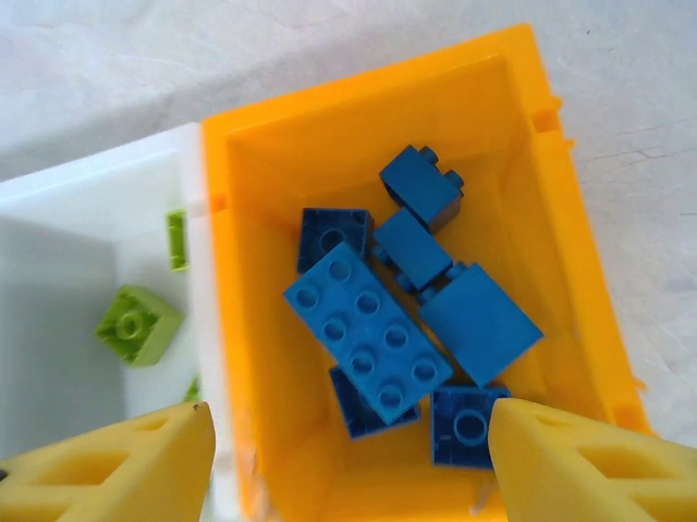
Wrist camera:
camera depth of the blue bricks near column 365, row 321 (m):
0.163
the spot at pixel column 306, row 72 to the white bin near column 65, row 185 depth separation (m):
0.066
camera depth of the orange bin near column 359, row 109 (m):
0.156
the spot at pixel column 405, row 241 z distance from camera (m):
0.182
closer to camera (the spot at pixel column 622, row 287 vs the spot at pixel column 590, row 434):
spot at pixel column 590, row 434
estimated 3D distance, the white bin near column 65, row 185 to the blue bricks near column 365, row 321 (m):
0.137
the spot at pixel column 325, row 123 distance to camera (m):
0.161
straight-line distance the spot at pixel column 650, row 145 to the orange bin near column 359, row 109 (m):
0.140
